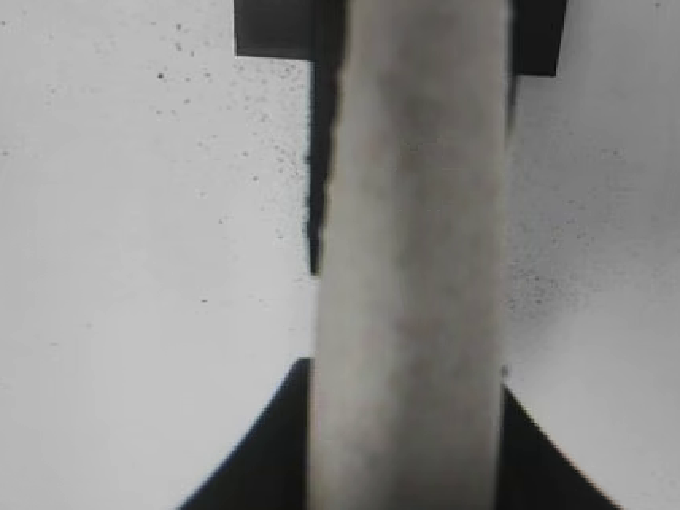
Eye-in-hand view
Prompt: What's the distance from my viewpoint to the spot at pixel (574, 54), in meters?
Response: Maybe 0.186 meters.

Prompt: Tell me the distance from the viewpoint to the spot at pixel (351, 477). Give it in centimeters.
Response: 7.6 centimeters or so.

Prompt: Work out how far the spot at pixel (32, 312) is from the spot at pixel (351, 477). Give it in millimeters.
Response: roughly 178 millimeters

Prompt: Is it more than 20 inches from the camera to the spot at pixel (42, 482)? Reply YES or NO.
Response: NO

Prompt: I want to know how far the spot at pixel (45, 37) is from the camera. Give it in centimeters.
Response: 19.4 centimeters or so.

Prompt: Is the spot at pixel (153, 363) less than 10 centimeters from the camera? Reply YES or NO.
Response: NO

